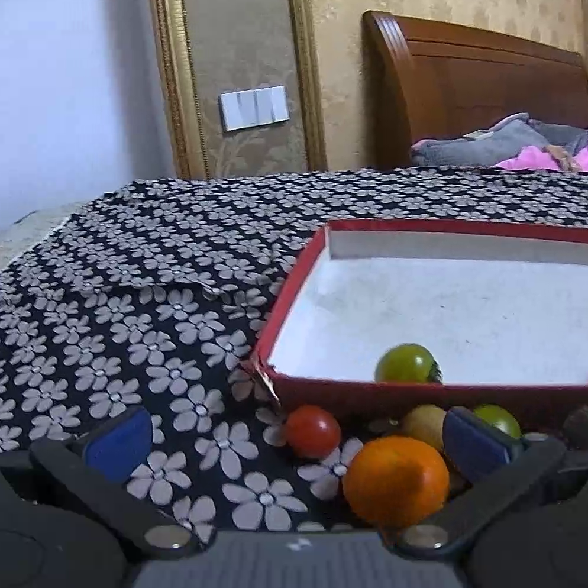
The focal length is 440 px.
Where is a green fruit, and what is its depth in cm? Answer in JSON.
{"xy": [408, 362], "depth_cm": 21.8}
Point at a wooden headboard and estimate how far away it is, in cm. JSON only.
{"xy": [441, 79], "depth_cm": 122.5}
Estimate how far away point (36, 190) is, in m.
0.815
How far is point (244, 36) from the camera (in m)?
0.899
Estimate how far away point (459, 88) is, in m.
1.282
